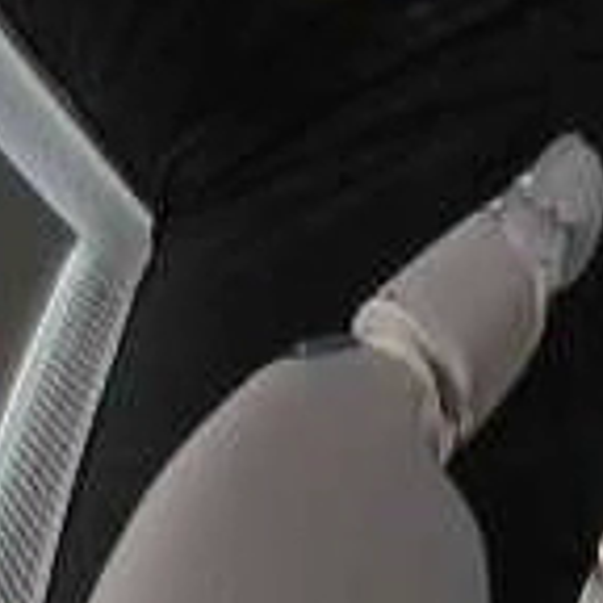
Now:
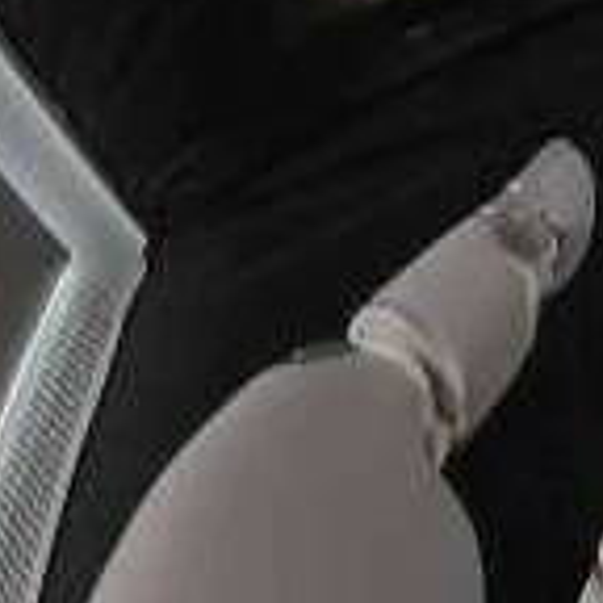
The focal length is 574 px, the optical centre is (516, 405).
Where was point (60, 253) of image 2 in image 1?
[67, 236]
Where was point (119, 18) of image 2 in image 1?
[122, 3]
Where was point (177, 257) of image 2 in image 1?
[182, 238]
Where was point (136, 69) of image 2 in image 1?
[140, 52]
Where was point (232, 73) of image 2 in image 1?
[236, 54]
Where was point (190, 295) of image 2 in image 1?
[196, 274]
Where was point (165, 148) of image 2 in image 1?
[170, 131]
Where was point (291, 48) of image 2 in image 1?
[293, 28]
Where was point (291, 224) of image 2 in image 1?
[295, 201]
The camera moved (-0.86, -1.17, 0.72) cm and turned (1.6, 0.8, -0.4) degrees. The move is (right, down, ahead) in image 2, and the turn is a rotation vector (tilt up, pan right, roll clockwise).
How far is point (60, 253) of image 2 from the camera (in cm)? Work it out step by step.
Match in image 1: (67, 236)
Lens distortion: too large to triangulate
Depth by eye ≈ 117.3 cm
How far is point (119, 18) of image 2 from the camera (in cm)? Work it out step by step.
Match in image 1: (122, 3)
Lens distortion: too large to triangulate
Depth by eye ≈ 105.0 cm
